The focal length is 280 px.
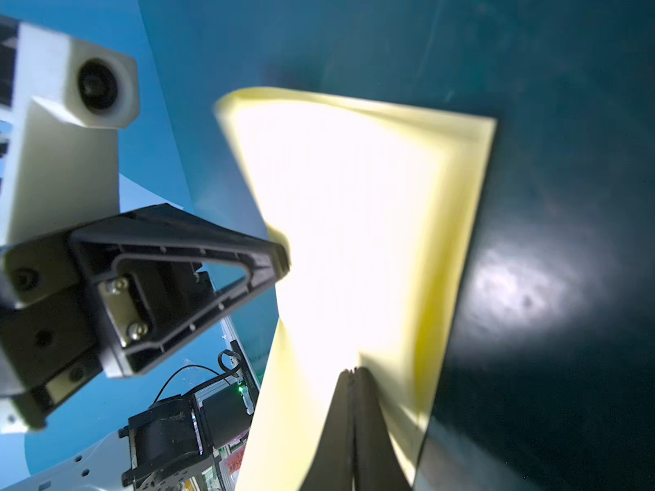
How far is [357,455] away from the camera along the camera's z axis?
6.6 cm

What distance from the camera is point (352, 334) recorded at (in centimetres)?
8.5

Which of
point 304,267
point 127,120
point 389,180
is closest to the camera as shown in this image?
point 389,180

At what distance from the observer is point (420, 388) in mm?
72

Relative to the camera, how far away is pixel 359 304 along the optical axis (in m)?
0.078

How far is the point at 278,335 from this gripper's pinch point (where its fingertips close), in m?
0.065

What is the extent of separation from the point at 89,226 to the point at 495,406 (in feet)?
0.461

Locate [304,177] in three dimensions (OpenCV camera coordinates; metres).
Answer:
(-0.006, -0.018, 0.079)

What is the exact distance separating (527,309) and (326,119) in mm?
52

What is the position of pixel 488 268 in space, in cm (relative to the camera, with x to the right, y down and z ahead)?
(2.8, 0.4, 4.5)

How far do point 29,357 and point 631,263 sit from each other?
16.6cm

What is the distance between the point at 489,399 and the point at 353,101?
67 mm

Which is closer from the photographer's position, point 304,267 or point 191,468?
point 191,468

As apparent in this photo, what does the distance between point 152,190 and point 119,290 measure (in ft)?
1.654

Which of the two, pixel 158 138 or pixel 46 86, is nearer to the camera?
pixel 46 86

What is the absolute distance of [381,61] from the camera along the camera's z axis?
49mm

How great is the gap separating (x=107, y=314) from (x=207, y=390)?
33.1cm

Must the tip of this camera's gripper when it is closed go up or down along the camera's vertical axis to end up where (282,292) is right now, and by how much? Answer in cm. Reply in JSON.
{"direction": "up", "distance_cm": 2.5}

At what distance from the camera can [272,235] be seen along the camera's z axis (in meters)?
0.120

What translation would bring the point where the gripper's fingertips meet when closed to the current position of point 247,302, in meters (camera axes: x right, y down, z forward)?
(-0.041, -0.023, 0.026)

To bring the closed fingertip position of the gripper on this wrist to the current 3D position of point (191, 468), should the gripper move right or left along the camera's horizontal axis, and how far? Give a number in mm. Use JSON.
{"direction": "left", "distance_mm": 40}

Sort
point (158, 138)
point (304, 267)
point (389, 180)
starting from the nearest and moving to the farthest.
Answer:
point (389, 180)
point (304, 267)
point (158, 138)

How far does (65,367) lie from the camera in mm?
117

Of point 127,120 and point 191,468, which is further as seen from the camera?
point 127,120

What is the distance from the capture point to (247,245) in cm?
11.5

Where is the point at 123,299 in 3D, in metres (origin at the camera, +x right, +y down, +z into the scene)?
(-0.081, 0.020, 0.119)

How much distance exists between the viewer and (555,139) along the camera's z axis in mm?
35
